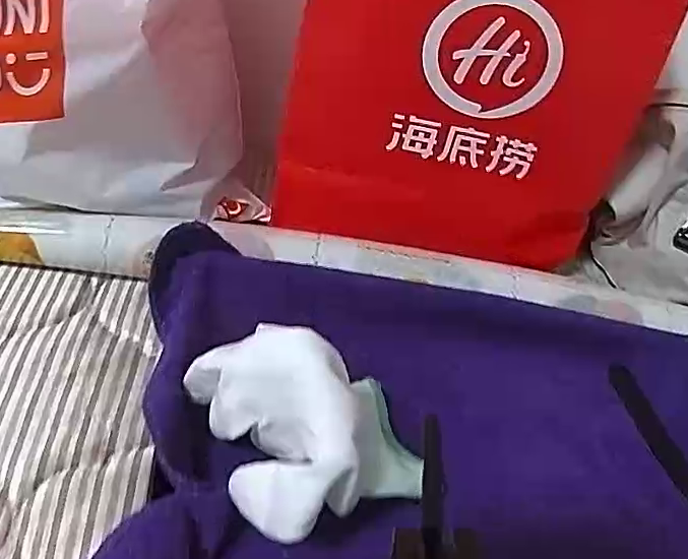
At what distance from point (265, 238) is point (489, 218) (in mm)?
159

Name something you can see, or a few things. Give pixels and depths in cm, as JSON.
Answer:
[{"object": "red paper bag", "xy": [481, 58], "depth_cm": 35.7}, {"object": "white plastic bag", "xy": [54, 17], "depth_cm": 28.0}, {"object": "crumpled white cloth", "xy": [288, 424], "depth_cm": 24.6}, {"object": "purple towel", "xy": [542, 414], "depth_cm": 34.4}]

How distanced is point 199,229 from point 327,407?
0.149 meters

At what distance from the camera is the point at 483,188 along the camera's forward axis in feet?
1.356

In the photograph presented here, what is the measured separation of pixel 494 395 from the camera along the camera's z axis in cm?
34.8

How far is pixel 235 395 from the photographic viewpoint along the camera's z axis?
24.8 cm

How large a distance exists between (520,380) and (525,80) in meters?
0.187

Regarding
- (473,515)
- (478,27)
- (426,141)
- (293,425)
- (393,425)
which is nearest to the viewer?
(293,425)

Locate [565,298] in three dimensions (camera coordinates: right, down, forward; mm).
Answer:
(142, 10, 385)

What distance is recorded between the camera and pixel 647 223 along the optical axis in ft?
1.467

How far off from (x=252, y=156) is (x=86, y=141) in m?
0.142

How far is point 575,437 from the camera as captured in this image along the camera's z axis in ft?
1.097

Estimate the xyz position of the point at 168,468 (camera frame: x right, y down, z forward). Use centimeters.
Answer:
(-7.2, 7.3, 23.7)

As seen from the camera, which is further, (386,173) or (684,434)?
(386,173)

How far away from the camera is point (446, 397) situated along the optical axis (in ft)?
1.118

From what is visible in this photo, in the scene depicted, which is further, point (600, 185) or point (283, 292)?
point (600, 185)

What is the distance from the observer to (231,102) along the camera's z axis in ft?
1.304

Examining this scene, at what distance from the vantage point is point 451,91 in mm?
372
